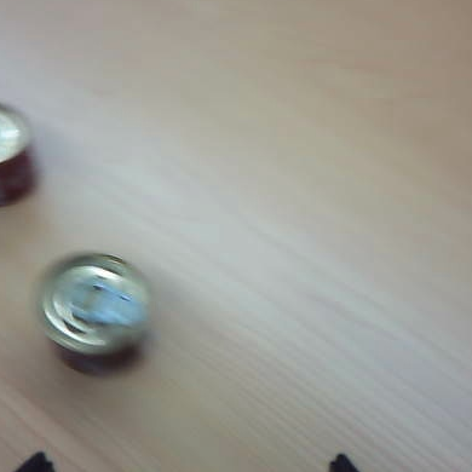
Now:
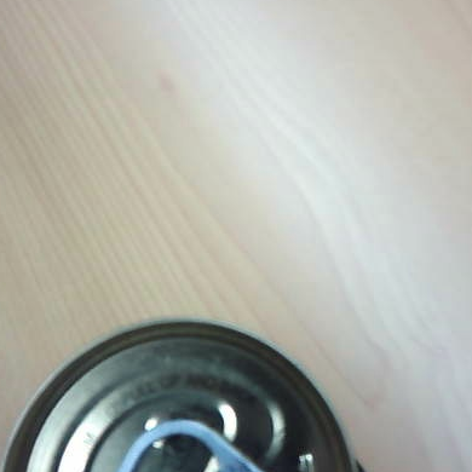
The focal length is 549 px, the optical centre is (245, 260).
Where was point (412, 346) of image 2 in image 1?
[128, 101]
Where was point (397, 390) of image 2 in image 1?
[123, 120]
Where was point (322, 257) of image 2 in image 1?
[69, 75]
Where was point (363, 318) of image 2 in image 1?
[98, 96]
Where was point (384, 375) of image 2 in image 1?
[115, 116]
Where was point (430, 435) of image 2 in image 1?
[145, 133]
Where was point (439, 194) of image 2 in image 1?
[132, 37]
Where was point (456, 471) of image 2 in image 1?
[162, 144]
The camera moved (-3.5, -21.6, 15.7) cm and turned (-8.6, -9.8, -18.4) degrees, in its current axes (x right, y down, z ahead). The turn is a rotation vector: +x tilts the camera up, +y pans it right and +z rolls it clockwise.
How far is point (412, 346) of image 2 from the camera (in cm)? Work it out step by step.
Same point in image 1: (128, 101)
Lens distortion: small
Corrected for the turn = (128, 101) rotated by (8.6, 9.8, 18.4) degrees = (290, -5)
Parallax in y = -5 - 346 = -351 px
Pixels from centre = -5 - 260 = -265 px
Depth = (focal length * move down - pixels from centre * move ahead) / parallax = (549 * (-21.6) - (-265) * 15.7) / (-351) = (-11858.4 - (-4160.5)) / (-351) = -7697.9 / (-351) = 21.9 cm
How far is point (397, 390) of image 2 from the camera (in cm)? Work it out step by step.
Same point in image 1: (123, 120)
Lens distortion: small
Corrected for the turn = (123, 120) rotated by (8.6, 9.8, 18.4) degrees = (279, 14)
Parallax in y = 14 - 390 = -376 px
Pixels from centre = 14 - 260 = -246 px
Depth = (focal length * move down - pixels from centre * move ahead) / parallax = (549 * (-21.6) - (-246) * 15.7) / (-376) = (-11858.4 - (-3862.2)) / (-376) = -7996.2 / (-376) = 21.3 cm
